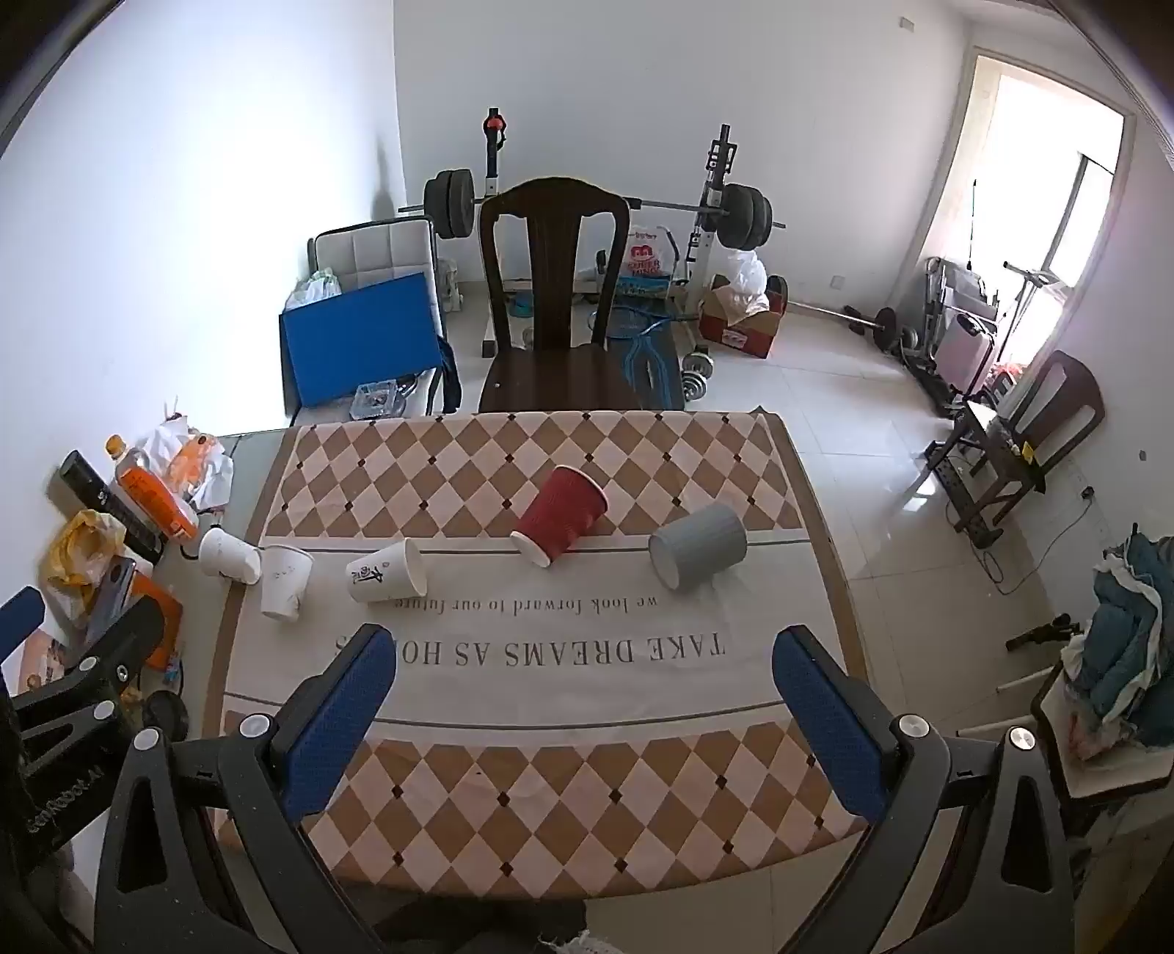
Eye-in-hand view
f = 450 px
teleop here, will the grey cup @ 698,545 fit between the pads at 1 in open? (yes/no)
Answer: no
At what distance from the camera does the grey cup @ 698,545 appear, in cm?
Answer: 52.0 cm
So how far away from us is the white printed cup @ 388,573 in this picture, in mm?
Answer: 491 mm
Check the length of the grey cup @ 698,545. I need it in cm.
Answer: 12.4 cm
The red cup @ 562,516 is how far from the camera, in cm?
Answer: 54.6 cm
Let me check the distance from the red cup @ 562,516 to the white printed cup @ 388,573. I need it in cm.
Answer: 22.0 cm
